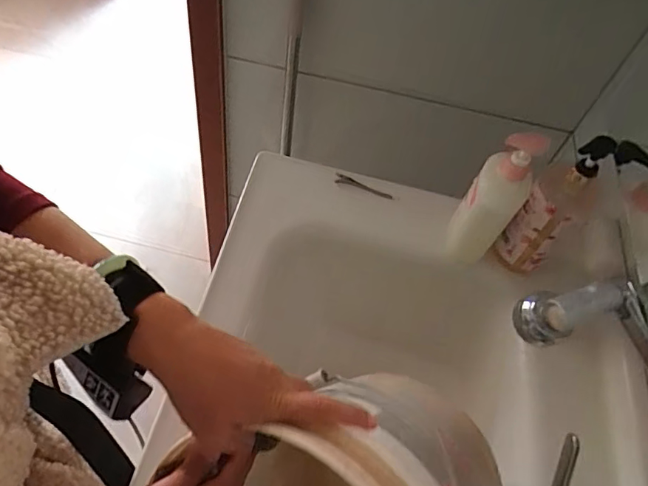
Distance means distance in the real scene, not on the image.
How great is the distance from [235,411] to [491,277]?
0.44m

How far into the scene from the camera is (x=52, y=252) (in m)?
0.30

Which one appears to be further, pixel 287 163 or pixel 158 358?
pixel 287 163

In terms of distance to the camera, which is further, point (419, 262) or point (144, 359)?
point (419, 262)

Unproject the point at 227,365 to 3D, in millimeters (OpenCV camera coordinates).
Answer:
(-68, 85, 339)

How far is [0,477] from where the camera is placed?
0.23 metres

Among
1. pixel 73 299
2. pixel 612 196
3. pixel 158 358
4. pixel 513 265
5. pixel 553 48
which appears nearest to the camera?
pixel 73 299

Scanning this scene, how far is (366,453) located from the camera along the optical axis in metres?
0.33

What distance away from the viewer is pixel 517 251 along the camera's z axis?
0.65 meters

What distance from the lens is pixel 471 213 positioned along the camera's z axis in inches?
25.63

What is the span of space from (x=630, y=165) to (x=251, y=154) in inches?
36.01

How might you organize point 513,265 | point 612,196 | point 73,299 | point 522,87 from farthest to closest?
point 522,87 > point 513,265 > point 612,196 > point 73,299

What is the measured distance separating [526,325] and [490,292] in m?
0.19

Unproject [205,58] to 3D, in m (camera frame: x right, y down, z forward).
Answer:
(-0.223, -0.346, 0.913)

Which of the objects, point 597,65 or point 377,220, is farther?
point 597,65

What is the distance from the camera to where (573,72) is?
1.05 metres

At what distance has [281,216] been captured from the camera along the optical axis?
717mm

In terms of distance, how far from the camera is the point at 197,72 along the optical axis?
947mm

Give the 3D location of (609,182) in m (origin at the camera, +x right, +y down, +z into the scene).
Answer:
(0.306, -0.065, 0.558)

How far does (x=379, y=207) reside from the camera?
0.72 meters

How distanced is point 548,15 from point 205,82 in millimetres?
616

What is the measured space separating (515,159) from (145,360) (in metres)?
0.45

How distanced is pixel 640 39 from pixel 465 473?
30.40 inches
